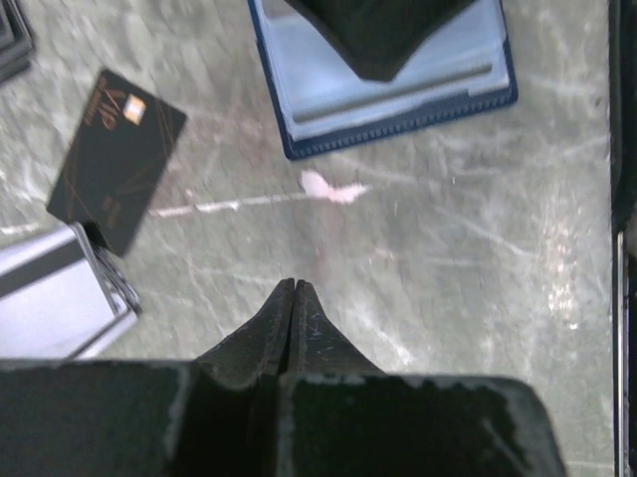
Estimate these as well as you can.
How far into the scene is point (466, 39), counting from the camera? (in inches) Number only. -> 7.2
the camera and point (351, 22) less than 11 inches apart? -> Yes.
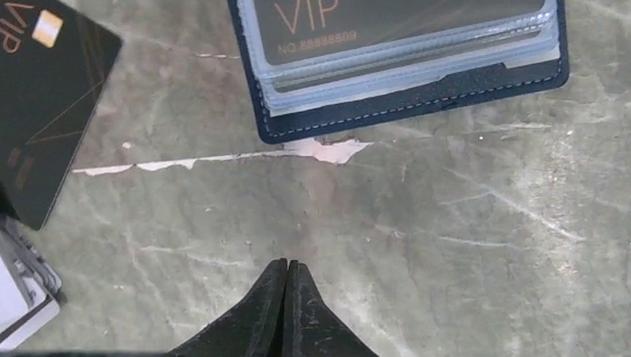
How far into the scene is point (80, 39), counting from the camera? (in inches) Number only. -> 7.2
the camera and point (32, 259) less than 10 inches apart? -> Yes.
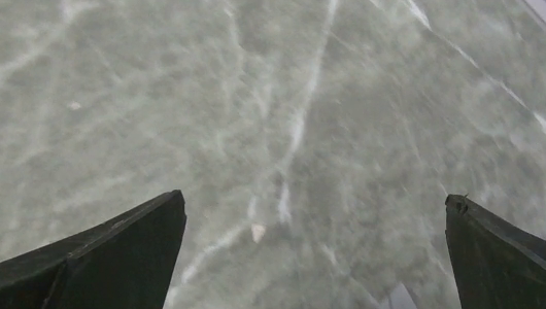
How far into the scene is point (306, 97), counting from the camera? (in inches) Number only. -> 9.7
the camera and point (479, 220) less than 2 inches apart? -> No.
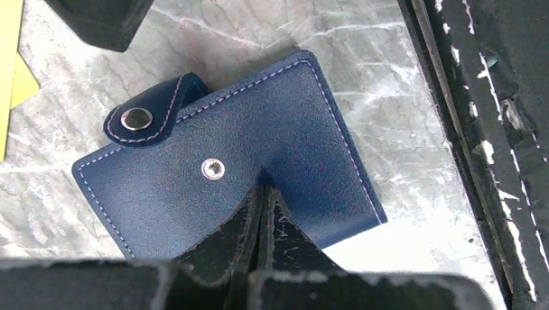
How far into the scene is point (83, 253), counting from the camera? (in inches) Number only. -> 7.5
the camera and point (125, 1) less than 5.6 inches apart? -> Yes.
